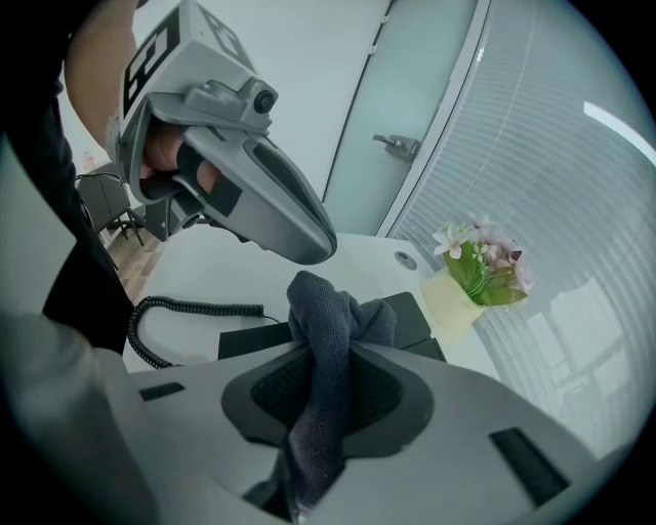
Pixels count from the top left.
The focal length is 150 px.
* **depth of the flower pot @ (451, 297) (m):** 0.226
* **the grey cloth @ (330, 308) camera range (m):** 0.098
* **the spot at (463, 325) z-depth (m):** 0.224
